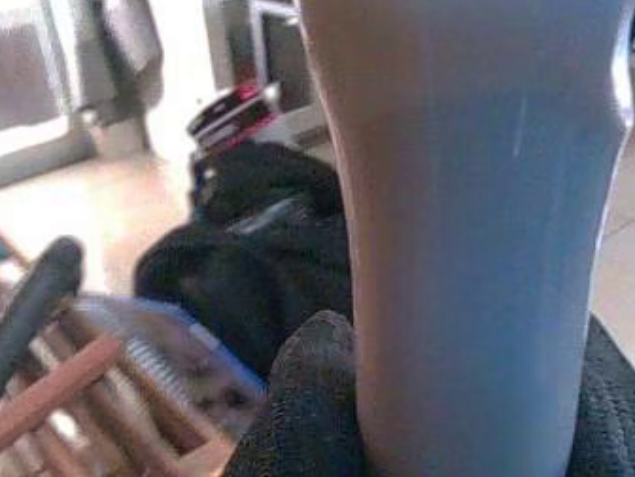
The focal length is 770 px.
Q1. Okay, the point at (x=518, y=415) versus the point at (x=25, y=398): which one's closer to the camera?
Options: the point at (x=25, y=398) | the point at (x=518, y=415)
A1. the point at (x=518, y=415)

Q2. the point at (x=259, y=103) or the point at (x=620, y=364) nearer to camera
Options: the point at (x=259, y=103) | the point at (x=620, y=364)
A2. the point at (x=620, y=364)

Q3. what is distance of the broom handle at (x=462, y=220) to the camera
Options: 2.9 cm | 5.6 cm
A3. 5.6 cm

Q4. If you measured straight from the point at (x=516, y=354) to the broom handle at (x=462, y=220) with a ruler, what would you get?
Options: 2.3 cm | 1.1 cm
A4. 1.1 cm

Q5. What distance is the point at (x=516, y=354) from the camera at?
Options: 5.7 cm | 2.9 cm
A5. 5.7 cm

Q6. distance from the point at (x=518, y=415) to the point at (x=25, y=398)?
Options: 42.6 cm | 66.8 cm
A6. 42.6 cm

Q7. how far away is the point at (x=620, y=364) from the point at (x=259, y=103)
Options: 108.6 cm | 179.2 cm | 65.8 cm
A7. 108.6 cm

